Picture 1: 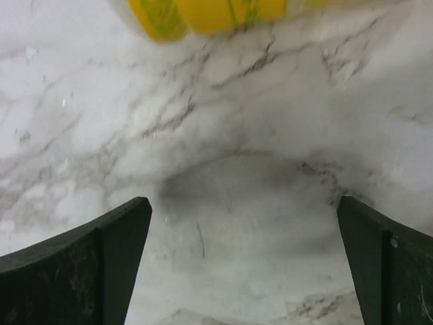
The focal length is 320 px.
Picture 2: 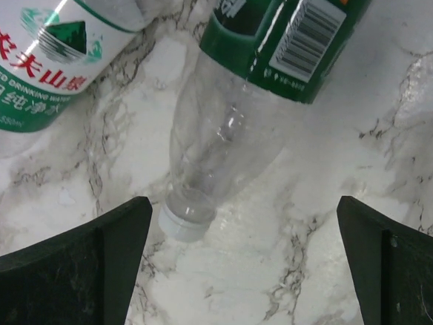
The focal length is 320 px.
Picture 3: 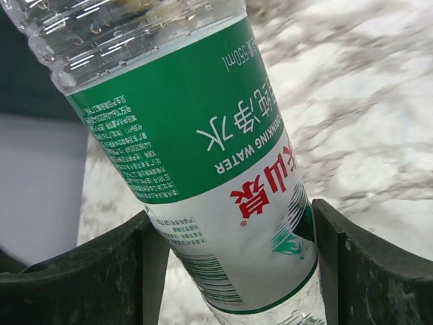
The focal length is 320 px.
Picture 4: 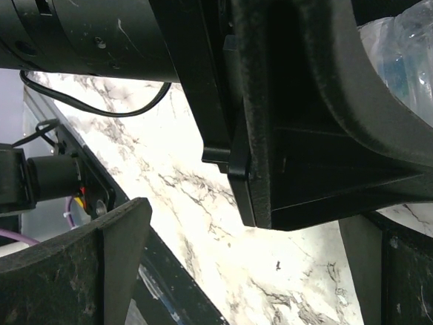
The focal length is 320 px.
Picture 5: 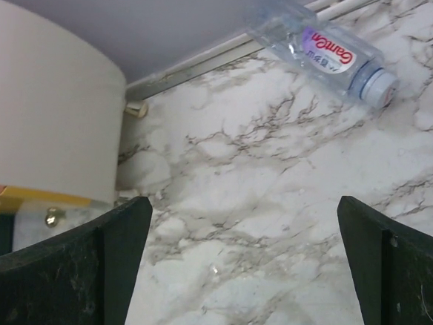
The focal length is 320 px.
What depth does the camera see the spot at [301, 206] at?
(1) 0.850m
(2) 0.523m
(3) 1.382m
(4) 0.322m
4
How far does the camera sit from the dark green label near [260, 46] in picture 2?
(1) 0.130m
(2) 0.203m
1
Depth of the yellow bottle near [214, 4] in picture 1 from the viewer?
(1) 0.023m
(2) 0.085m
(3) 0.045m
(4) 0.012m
2
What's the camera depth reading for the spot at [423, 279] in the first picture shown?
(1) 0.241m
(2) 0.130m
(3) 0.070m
3
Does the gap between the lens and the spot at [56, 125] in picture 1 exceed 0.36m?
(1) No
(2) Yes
1
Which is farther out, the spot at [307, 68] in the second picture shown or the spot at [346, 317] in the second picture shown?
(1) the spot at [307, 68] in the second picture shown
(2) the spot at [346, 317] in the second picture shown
2
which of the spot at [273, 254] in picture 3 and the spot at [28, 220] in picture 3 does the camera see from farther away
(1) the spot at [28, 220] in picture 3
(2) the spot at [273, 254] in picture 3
1
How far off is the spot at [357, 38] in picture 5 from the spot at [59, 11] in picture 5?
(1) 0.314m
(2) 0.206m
1
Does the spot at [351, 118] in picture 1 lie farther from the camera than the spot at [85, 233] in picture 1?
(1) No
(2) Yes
2
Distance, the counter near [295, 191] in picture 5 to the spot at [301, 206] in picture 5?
0.017m
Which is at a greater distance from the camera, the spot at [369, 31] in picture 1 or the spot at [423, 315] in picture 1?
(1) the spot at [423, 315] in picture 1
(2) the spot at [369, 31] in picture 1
2
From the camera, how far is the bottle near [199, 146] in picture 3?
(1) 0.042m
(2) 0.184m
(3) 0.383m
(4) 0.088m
4
